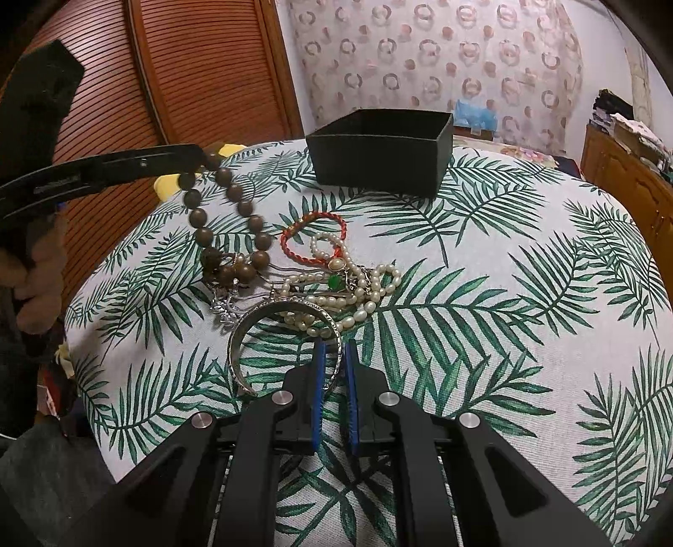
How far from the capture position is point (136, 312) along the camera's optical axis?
0.18 meters

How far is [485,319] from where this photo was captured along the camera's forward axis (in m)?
0.13

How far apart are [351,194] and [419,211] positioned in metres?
0.07

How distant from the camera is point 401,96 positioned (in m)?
1.60

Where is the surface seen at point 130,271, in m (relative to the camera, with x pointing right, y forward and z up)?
(-0.239, 0.233, 0.014)

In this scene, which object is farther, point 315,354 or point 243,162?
point 243,162

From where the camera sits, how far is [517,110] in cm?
122.4

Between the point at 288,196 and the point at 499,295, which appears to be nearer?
the point at 499,295

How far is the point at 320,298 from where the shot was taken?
149 mm

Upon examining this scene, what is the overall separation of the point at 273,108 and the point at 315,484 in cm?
146.2

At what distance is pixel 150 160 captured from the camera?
10.5 centimetres

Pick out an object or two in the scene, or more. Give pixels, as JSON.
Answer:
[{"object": "silver bangle", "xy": [240, 341]}, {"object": "red cord bracelet", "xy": [290, 248]}, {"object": "bead bracelet", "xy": [236, 198]}]

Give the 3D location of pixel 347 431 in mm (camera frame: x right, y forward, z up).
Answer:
(5, 103, -66)

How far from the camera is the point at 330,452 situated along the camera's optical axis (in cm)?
9.7

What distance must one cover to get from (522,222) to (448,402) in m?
0.17

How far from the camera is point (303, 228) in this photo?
0.21 meters

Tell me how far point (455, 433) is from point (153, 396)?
168 mm

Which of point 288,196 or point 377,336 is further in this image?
point 288,196
